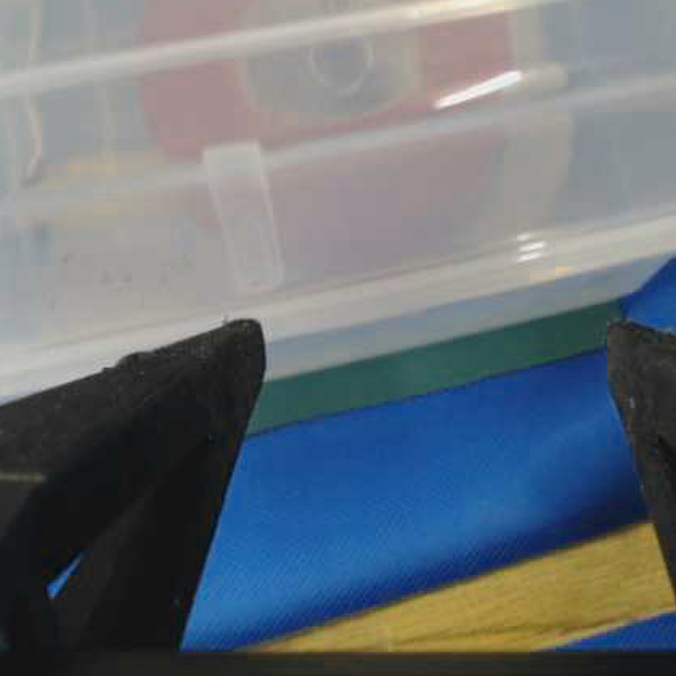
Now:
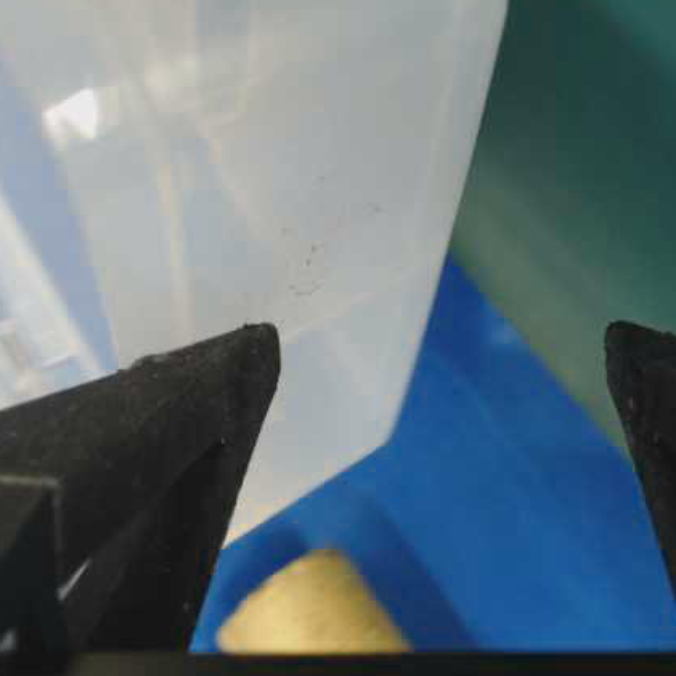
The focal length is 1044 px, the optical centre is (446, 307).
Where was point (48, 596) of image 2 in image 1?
on the gripper
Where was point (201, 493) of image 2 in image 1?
on the gripper
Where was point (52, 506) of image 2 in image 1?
on the gripper
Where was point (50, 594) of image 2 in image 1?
on the gripper
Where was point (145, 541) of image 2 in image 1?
on the gripper
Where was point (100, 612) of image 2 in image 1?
on the gripper
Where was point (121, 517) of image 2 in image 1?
on the gripper
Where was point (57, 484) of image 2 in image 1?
on the gripper
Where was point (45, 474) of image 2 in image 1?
on the gripper
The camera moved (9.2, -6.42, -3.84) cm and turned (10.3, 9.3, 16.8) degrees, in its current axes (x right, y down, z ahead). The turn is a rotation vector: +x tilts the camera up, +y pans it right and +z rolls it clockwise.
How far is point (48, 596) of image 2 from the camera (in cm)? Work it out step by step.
Same point in image 1: it moves with the camera, so can't triangulate
Depth ≈ 8.9 cm
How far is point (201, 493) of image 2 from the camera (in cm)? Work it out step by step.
Same point in image 1: it moves with the camera, so can't triangulate
Depth ≈ 13.1 cm
